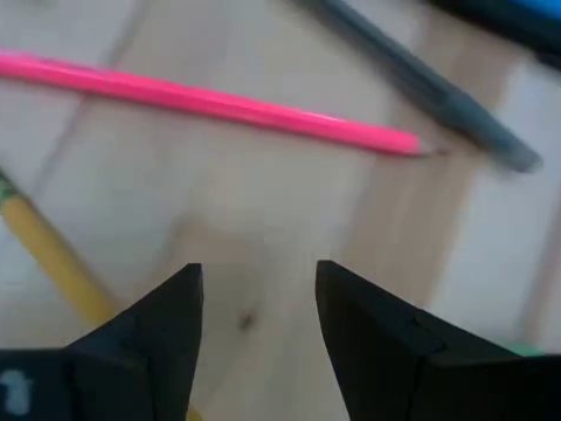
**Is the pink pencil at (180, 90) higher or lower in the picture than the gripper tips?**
In the picture, the pink pencil at (180, 90) appears higher than the gripper tips.

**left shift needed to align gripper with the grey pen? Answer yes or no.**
No

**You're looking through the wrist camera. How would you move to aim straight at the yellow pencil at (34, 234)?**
Shift 67 mm to the left and 12 mm up.

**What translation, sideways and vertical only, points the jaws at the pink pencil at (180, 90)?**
Shift it 26 mm to the left and 51 mm up.

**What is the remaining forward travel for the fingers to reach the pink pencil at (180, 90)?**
29 mm more.

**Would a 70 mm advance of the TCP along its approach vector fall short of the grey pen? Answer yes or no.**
No

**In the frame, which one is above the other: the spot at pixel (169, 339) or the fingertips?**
The fingertips appear above the spot at pixel (169, 339) in the frame.

